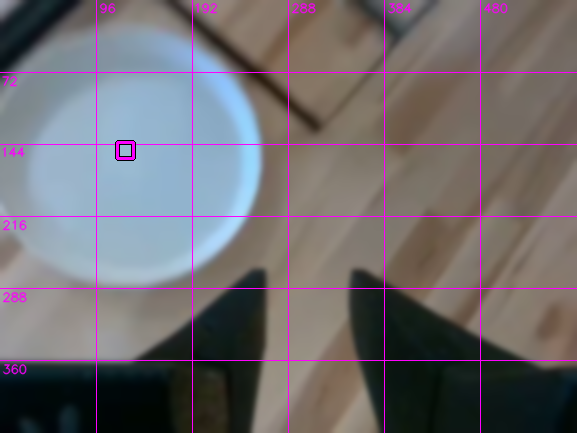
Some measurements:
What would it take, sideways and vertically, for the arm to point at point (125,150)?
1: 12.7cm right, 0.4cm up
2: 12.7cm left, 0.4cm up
2

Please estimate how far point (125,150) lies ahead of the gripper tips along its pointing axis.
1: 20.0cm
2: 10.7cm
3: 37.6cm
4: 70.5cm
1

